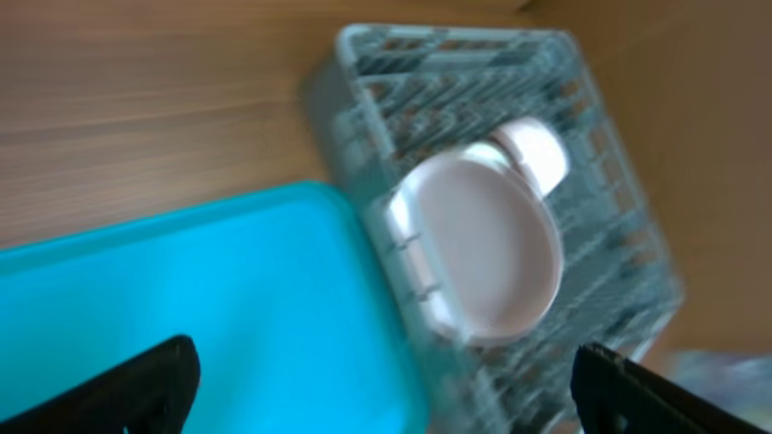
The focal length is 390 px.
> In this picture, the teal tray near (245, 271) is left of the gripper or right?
left
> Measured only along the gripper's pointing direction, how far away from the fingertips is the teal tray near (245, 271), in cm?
23.3
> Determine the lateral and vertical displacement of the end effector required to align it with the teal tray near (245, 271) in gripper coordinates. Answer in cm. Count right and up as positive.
(-13.1, -13.3)
